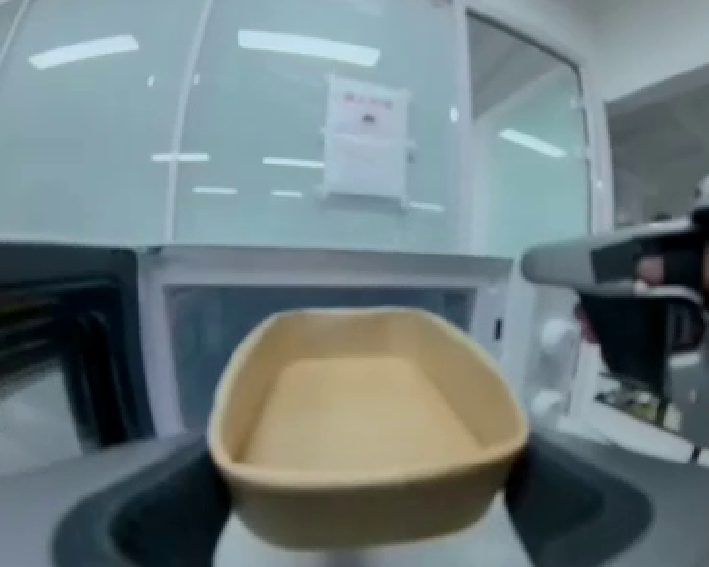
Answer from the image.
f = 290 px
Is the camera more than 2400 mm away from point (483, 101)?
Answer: no
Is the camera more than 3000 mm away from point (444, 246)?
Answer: no
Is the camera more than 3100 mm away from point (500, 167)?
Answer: no
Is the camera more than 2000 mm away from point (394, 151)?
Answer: no
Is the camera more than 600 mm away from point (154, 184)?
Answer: yes
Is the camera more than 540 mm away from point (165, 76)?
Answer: yes
